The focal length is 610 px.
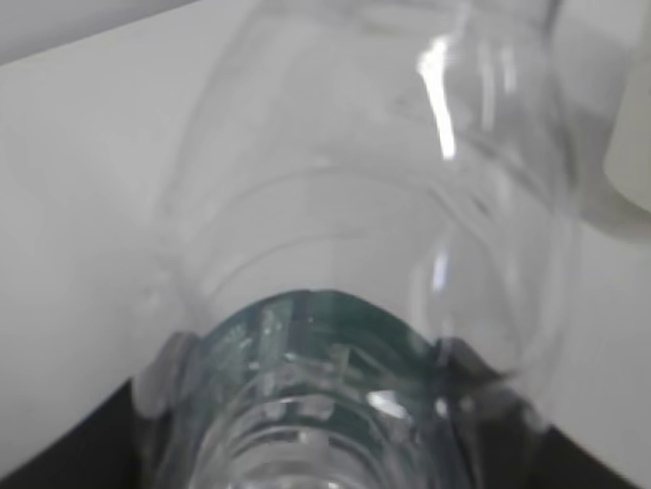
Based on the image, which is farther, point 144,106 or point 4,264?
point 144,106

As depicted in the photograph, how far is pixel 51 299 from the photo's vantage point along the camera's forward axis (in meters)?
0.234

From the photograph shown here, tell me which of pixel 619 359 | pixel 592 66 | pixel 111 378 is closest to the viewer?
pixel 111 378

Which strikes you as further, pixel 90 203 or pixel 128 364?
pixel 90 203

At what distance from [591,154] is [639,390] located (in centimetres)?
12.9

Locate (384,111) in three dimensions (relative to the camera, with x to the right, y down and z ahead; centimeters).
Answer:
(3.2, -7.1, 32.6)

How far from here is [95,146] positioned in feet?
0.943

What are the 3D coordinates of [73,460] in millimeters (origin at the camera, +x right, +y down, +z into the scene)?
(-31, 26, 77)

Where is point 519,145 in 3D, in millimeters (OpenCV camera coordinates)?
(99, -51, 315)

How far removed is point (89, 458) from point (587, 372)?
0.201m

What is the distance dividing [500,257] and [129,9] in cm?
24.8

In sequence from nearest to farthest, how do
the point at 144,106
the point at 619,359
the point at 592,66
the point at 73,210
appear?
the point at 619,359 < the point at 73,210 < the point at 144,106 < the point at 592,66

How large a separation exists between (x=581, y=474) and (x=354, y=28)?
0.336m

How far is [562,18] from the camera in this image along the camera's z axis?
39.4cm

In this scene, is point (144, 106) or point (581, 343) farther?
point (144, 106)

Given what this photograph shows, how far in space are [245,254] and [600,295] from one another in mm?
146

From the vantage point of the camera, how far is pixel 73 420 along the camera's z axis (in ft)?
0.678

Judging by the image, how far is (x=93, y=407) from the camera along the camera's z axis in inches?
8.26

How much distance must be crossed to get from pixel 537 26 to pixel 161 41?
0.762 ft

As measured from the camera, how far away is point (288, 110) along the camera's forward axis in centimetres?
32.0

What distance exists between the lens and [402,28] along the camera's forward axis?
38.0 cm

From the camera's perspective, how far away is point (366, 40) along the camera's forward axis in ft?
1.208

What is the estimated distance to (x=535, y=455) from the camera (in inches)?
3.24
